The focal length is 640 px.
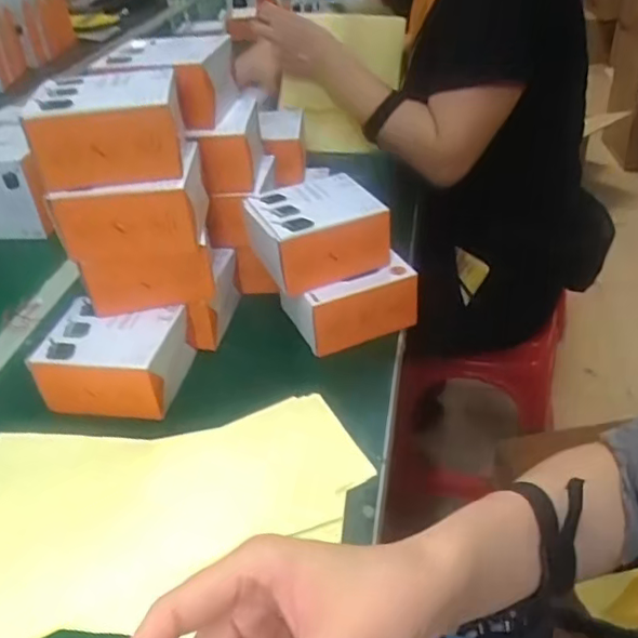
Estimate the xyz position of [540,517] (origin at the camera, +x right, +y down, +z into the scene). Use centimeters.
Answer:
(12.6, 11.3, 36.2)

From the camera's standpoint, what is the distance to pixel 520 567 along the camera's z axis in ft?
1.137

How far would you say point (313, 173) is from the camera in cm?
80.0

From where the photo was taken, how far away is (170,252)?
55.6cm

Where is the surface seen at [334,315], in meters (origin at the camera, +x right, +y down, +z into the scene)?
(0.015, -0.004, 0.604)

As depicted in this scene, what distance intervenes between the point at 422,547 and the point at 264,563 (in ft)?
0.257

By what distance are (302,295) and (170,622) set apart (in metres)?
0.391

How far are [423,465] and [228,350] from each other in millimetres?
872

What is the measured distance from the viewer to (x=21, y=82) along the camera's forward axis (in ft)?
4.784

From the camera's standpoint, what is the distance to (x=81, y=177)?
0.519m

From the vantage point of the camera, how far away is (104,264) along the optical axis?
1.819 ft

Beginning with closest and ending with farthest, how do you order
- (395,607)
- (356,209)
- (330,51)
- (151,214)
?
(395,607) < (151,214) < (356,209) < (330,51)

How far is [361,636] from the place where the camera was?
26.3 cm

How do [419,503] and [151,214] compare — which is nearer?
[151,214]

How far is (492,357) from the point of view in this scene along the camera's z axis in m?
1.091

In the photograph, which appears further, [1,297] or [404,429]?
[404,429]

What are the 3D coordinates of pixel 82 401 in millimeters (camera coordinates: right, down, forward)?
(-210, 73, 566)

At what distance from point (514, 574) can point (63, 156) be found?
17.17 inches

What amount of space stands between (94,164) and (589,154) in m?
2.001

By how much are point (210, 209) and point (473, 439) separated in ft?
3.278

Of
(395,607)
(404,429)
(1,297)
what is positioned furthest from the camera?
(404,429)

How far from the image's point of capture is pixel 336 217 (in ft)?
1.951

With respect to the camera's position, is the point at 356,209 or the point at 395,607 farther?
the point at 356,209
